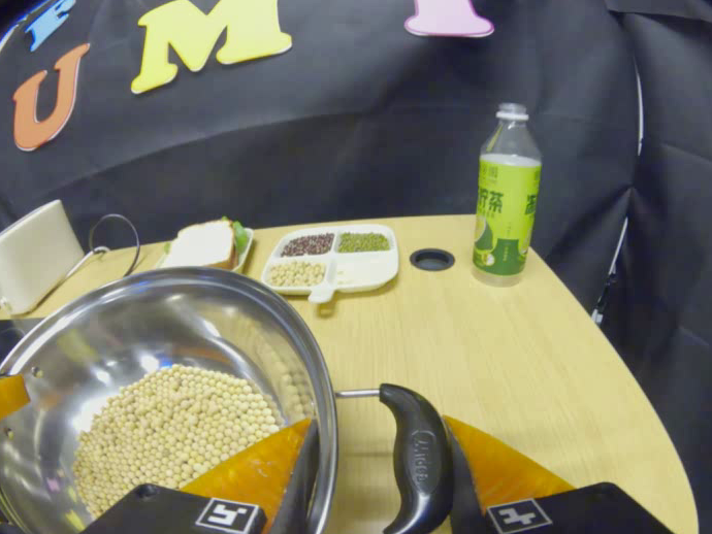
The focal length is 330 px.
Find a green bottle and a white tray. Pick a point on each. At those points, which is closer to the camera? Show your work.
Green bottle: at (510, 155), depth ≈ 25.8 cm
White tray: at (358, 270), depth ≈ 36.7 cm
Comparison: 25.8 < 36.7
Closer: green bottle
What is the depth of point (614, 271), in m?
0.685
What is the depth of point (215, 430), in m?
0.175
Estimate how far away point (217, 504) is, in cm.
6.0
